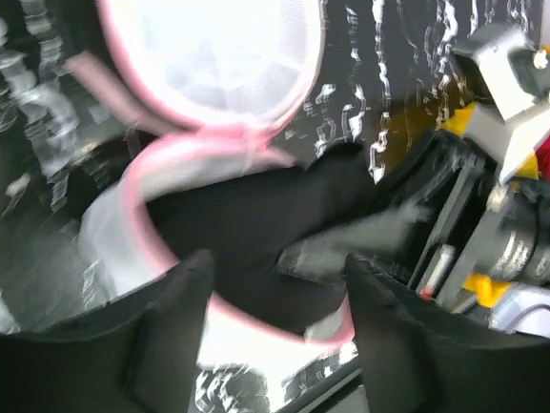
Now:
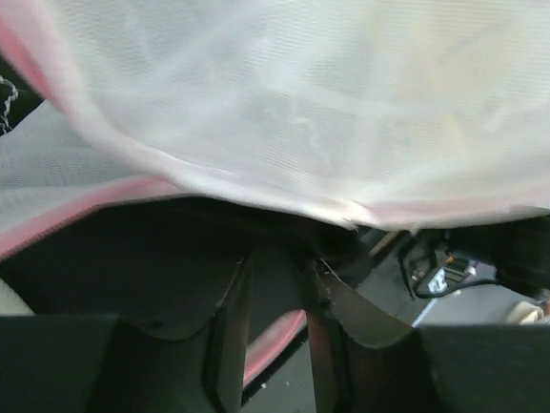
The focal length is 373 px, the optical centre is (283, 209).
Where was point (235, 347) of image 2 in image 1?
on the gripper
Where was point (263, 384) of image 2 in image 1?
out of view
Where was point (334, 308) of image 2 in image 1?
on the gripper
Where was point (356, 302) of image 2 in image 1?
on the gripper
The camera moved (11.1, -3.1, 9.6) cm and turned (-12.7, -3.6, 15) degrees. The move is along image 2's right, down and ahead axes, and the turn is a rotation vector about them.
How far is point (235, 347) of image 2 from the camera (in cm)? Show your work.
In image 1: it moves with the camera, so can't triangulate
Estimated depth ≈ 10.1 cm
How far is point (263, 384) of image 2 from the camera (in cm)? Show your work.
In image 1: out of view, so can't triangulate
Estimated depth ≈ 32.3 cm
